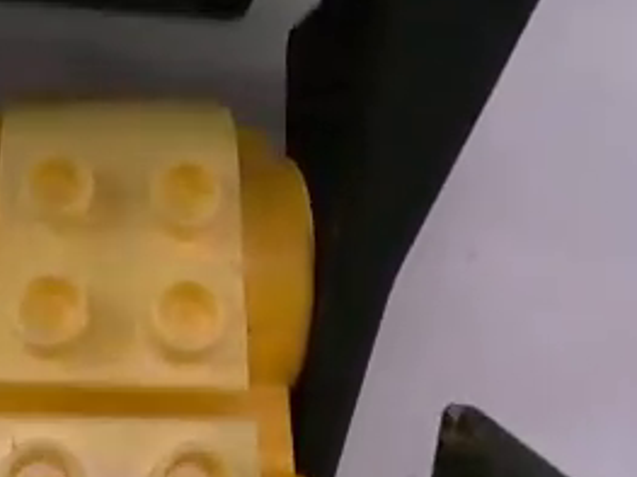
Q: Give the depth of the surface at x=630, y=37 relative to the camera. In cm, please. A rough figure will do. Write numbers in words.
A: Twenty-one centimetres
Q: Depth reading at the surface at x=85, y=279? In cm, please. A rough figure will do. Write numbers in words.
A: Eleven centimetres
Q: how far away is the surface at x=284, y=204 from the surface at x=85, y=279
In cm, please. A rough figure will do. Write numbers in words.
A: Three centimetres
